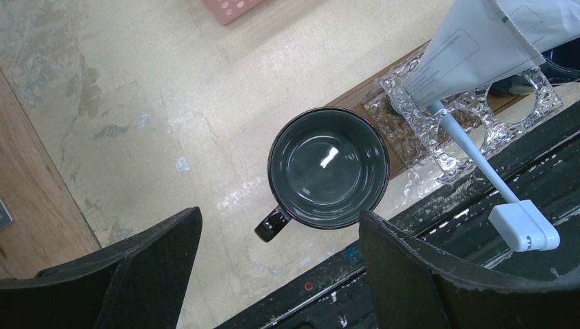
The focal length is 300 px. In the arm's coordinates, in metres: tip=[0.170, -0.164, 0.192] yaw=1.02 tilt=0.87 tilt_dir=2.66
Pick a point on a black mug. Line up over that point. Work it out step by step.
Black mug: pixel (328, 168)
Going straight down, the gripper lands at: (291, 200)
Offset right in the picture ≈ 0.032 m
Offset up in the picture ≈ 0.027 m
Picture right, in the arm's axes = (cos(yaw), sin(yaw)) = (cos(1.02), sin(1.02)) = (0.523, 0.852)
Picture up, in the arm's axes = (-sin(yaw), cos(yaw)) = (-0.852, 0.523)
Move = offset right × picture right + offset up × picture up = 0.032 × (0.523, 0.852) + 0.027 × (-0.852, 0.523) = (-0.006, 0.041) m
Target = tip + move = (0.170, -0.164) + (-0.006, 0.041) = (0.164, -0.123) m
Length of the move = √((-0.006)² + 0.041²) = 0.041 m
Lined up before the move (within 0.02 m)? 0.041 ≥ 0.02, so no
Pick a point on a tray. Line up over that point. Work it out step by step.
Tray: pixel (356, 99)
Going straight down, the gripper lands at: (291, 200)
Offset right in the picture ≈ 0.060 m
Offset up in the picture ≈ 0.098 m
Picture right, in the arm's axes = (cos(yaw), sin(yaw)) = (cos(1.02), sin(1.02)) = (0.523, 0.852)
Picture up, in the arm's axes = (-sin(yaw), cos(yaw)) = (-0.852, 0.523)
Move = offset right × picture right + offset up × picture up = 0.060 × (0.523, 0.852) + 0.098 × (-0.852, 0.523) = (-0.052, 0.102) m
Target = tip + move = (0.170, -0.164) + (-0.052, 0.102) = (0.118, -0.062) m
Length of the move = √((-0.052)² + 0.102²) = 0.114 m
Lined up before the move (within 0.02 m)? 0.114 ≥ 0.02, so no
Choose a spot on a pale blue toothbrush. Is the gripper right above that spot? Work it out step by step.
Pale blue toothbrush: pixel (479, 161)
Going straight down, the gripper lands at: (291, 200)
Offset right in the picture ≈ 0.133 m
Offset up in the picture ≈ 0.030 m
Picture right, in the arm's axes = (cos(yaw), sin(yaw)) = (cos(1.02), sin(1.02)) = (0.523, 0.852)
Picture up, in the arm's axes = (-sin(yaw), cos(yaw)) = (-0.852, 0.523)
Move = offset right × picture right + offset up × picture up = 0.133 × (0.523, 0.852) + 0.030 × (-0.852, 0.523) = (0.044, 0.129) m
Target = tip + move = (0.170, -0.164) + (0.044, 0.129) = (0.214, -0.035) m
Length of the move = √(0.044² + 0.129²) = 0.136 m
Lined up (within 0.02 m)? 0.136 ≥ 0.02, so no
